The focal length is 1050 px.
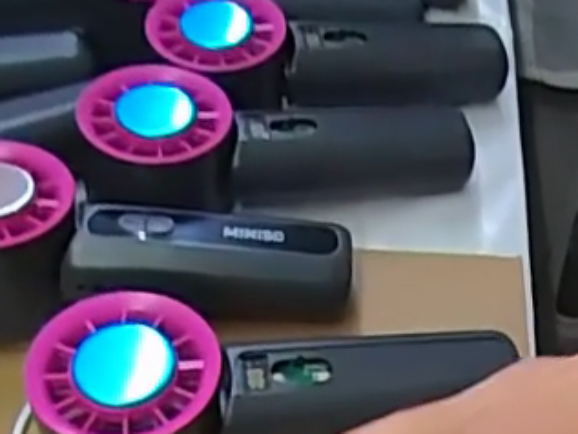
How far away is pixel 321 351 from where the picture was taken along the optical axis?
13.72 inches

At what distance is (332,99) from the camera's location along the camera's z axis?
0.47m

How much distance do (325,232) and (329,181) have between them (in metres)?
0.04

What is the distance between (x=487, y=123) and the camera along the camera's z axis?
1.586 feet

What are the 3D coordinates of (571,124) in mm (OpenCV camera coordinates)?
(250, -82, 917)

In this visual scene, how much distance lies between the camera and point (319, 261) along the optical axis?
38.7 cm

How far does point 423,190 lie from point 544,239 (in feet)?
2.07

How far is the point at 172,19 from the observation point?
0.45 metres

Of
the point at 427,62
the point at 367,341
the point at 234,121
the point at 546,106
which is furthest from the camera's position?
the point at 546,106

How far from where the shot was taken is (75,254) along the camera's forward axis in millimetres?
388

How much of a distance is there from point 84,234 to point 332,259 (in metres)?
0.09

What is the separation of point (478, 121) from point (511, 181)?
4.4 cm

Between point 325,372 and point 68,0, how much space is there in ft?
0.82

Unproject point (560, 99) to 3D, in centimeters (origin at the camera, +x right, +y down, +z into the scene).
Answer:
(23.2, -10.1, 88.6)

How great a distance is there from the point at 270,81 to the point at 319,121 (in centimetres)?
5.2

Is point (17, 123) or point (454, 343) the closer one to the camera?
point (454, 343)

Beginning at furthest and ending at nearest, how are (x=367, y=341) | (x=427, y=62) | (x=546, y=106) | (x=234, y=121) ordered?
1. (x=546, y=106)
2. (x=427, y=62)
3. (x=234, y=121)
4. (x=367, y=341)

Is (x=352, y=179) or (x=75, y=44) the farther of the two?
(x=75, y=44)

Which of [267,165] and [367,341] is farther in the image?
[267,165]

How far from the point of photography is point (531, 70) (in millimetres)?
863

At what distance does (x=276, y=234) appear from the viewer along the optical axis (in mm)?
392

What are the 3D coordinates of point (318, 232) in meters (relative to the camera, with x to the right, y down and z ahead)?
(0.011, 0.006, 0.392)

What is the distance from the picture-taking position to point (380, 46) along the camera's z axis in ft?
1.53
